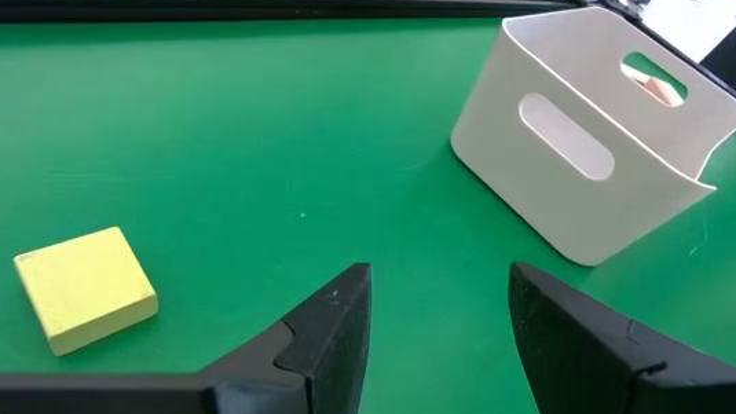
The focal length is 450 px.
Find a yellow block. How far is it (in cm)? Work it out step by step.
Position in the image: (85, 288)
Edge pixels: (68, 240), (109, 335)
Size in pixels = √((109 − 68)² + (335 − 240)²) = 103 px
True size ≈ 3.3 cm
Distance from the camera = focal length × true size / size in pixels = 450 × 3.3 / 103 = 14.4 cm
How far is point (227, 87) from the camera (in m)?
0.250
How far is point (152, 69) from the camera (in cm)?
23.6
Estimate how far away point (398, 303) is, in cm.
19.8
